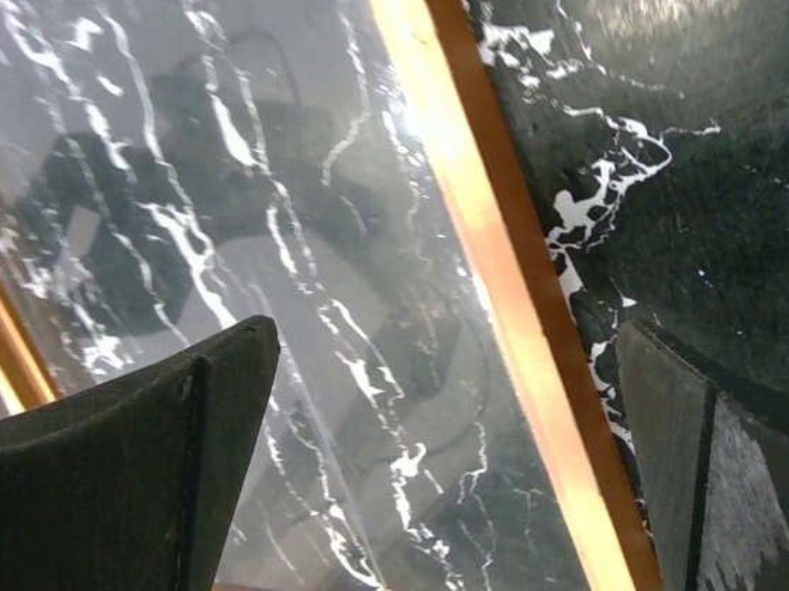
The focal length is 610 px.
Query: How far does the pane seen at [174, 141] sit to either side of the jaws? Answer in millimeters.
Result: 106mm left
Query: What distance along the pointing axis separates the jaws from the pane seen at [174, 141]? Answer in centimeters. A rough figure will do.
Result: 10cm
